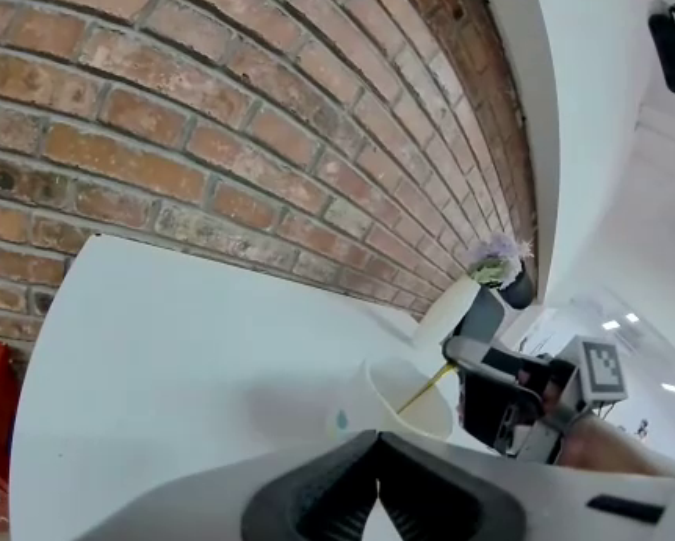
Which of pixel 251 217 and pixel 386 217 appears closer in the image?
pixel 251 217

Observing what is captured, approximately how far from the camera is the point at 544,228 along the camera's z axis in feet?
2.973

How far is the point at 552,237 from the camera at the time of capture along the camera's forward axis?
0.908m

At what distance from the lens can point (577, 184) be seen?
26.73 inches

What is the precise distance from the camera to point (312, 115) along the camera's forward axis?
0.344 metres

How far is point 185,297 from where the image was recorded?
0.283m

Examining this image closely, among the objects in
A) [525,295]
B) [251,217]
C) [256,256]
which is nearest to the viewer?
[251,217]

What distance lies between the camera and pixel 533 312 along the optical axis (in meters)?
2.243

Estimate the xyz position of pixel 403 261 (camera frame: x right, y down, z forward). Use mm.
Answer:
(180, -29, 640)

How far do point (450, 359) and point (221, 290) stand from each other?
315 mm

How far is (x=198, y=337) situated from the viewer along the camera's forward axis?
240 mm

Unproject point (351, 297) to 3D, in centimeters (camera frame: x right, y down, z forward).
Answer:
(3.6, 6.9, 61.1)

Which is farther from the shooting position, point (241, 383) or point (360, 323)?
point (360, 323)

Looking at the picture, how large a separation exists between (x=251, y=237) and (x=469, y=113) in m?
0.539

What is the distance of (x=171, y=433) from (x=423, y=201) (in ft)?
1.988

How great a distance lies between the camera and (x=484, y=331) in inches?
37.86

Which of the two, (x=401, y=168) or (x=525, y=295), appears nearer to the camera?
(x=401, y=168)

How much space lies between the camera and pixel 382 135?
0.414 meters

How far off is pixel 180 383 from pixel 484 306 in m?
1.058

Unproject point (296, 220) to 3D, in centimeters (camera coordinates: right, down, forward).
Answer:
(-7.2, -8.9, 42.8)

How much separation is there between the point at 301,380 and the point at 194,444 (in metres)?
0.142

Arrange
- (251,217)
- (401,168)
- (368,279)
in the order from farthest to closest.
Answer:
(368,279)
(401,168)
(251,217)

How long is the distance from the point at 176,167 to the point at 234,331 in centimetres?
23.4
